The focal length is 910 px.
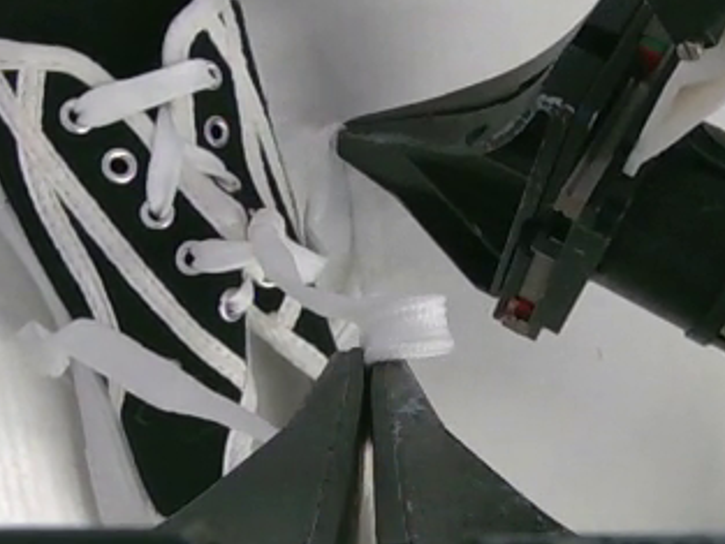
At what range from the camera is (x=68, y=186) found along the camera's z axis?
0.22 metres

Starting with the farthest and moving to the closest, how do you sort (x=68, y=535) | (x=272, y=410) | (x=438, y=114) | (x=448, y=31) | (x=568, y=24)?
(x=568, y=24)
(x=448, y=31)
(x=438, y=114)
(x=272, y=410)
(x=68, y=535)

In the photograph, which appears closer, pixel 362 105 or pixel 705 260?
pixel 705 260

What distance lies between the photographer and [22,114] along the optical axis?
219mm

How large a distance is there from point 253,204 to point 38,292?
74 mm

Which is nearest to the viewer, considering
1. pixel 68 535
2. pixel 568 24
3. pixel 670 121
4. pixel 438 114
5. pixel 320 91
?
pixel 68 535

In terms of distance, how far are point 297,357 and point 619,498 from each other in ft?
0.95

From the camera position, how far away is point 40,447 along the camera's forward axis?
27.9 cm

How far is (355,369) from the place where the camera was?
0.14 m

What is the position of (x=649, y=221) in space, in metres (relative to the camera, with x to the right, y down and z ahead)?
(0.078, -0.014, 0.247)

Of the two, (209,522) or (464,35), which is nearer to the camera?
(209,522)

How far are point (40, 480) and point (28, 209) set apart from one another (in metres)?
0.10

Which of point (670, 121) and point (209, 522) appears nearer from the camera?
point (209, 522)

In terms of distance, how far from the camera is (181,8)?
0.817 ft

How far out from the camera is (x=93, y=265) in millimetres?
226

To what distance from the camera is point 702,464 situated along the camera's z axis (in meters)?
0.53

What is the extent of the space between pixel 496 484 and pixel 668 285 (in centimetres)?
17.9

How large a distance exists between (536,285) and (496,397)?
5.63 inches

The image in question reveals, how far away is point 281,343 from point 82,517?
3.89 inches

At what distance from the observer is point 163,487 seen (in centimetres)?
24.8

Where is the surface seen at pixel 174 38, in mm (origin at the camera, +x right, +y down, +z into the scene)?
(-50, -63, 243)

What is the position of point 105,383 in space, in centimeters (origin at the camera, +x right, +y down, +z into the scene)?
(-6.9, 3.0, 24.4)

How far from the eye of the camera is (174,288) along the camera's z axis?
227mm
